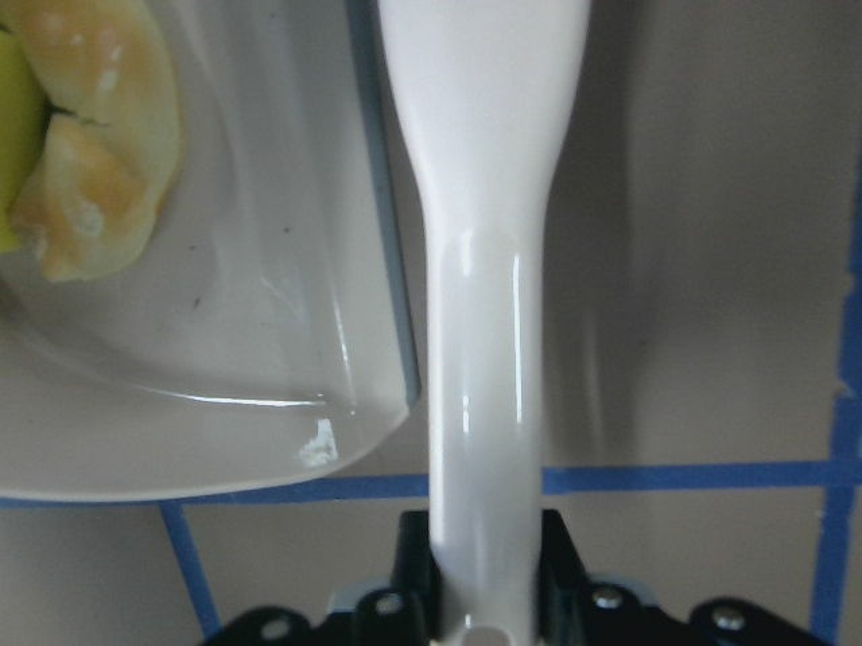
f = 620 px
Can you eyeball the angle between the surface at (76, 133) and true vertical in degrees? 61
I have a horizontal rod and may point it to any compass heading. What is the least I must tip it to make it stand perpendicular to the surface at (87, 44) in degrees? 68
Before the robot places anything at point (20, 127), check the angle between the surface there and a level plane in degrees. 75
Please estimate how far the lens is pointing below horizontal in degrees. 67
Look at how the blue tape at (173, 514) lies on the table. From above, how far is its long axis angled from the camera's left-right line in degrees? 82
